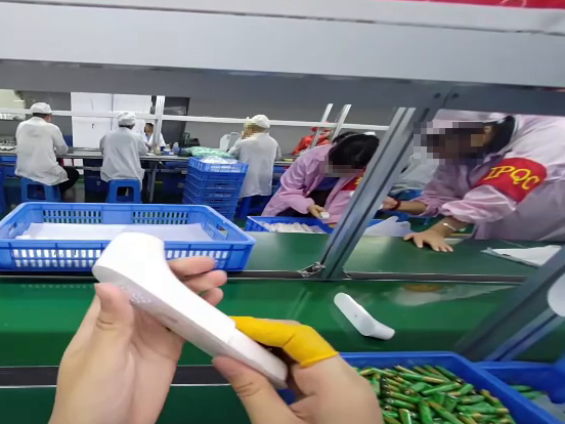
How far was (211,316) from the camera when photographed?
0.532 ft

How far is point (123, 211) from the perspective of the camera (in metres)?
0.96

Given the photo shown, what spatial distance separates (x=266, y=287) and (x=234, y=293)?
0.296ft

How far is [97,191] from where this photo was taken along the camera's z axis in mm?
4207

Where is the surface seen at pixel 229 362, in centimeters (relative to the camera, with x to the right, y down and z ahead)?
(-2.1, 10.5, 16.3)

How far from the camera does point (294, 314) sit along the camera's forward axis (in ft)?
2.95

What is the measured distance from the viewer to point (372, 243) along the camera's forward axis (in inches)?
67.98

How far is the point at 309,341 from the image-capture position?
169mm

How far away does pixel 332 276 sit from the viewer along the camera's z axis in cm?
88.8

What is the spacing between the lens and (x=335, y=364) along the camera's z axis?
6.34 inches

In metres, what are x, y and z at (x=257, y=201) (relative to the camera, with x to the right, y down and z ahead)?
(-0.287, -0.176, 4.281)

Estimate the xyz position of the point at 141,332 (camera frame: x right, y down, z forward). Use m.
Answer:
(-0.068, 0.084, 0.152)

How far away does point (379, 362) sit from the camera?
0.48m
